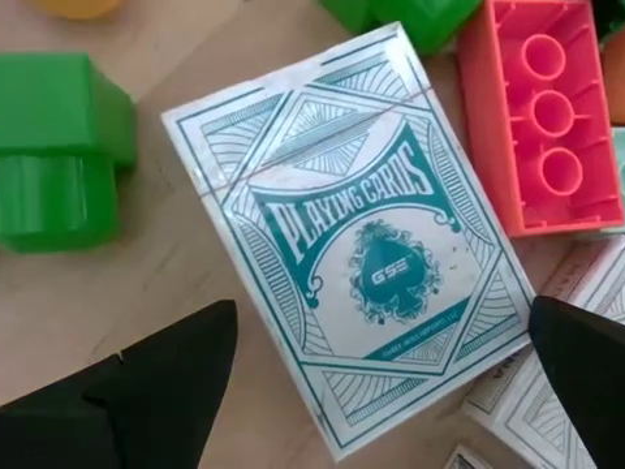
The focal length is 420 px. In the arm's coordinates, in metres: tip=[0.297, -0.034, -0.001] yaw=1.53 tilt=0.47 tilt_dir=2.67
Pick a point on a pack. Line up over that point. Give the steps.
Pack: at (358, 235)
Where the gripper would land: (380, 312)
Gap right in the picture ~ -0.008 m
Gap up in the picture ~ 0.020 m
Picture right, in the arm's axes = (cos(yaw), sin(yaw)) = (cos(1.53), sin(1.53)) = (0.041, 0.999)
Picture up, in the arm's axes = (-sin(yaw), cos(yaw)) = (-0.999, 0.041)
Move = gap right * picture right + gap up * picture up = -0.008 * (0.041, 0.999) + 0.020 * (-0.999, 0.041) = (-0.020, -0.007) m
Target = tip + move = (0.297, -0.034) + (-0.020, -0.007) = (0.277, -0.041) m
Distance to move = sqrt((-0.020)**2 + (-0.007)**2) = 0.021 m
Lined up before moving (within 0.02 m)? 0.021 >= 0.02, so no
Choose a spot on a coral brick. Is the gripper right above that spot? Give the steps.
Coral brick: at (534, 117)
Where the gripper would land: (380, 312)
Gap right in the picture ~ 0.041 m
Gap up in the picture ~ 0.052 m
Picture right, in the arm's axes = (cos(yaw), sin(yaw)) = (cos(1.53), sin(1.53)) = (0.041, 0.999)
Picture up, in the arm's axes = (-sin(yaw), cos(yaw)) = (-0.999, 0.041)
Move = gap right * picture right + gap up * picture up = 0.041 * (0.041, 0.999) + 0.052 * (-0.999, 0.041) = (-0.050, 0.043) m
Target = tip + move = (0.297, -0.034) + (-0.050, 0.043) = (0.247, 0.009) m
Distance to move = sqrt((-0.050)**2 + 0.043**2) = 0.066 m
Lined up (within 0.02 m)? 0.066 >= 0.02, so no
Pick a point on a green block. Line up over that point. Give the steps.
Green block: at (21, 149)
Where the gripper would land: (380, 312)
Gap right in the picture ~ -0.081 m
Gap up in the picture ~ 0.037 m
Picture right, in the arm's axes = (cos(yaw), sin(yaw)) = (cos(1.53), sin(1.53)) = (0.041, 0.999)
Picture up, in the arm's axes = (-sin(yaw), cos(yaw)) = (-0.999, 0.041)
Move = gap right * picture right + gap up * picture up = -0.081 * (0.041, 0.999) + 0.037 * (-0.999, 0.041) = (-0.040, -0.079) m
Target = tip + move = (0.297, -0.034) + (-0.040, -0.079) = (0.257, -0.113) m
Distance to move = sqrt((-0.040)**2 + (-0.079)**2) = 0.089 m
Lined up before moving (within 0.02 m)? 0.089 >= 0.02, so no
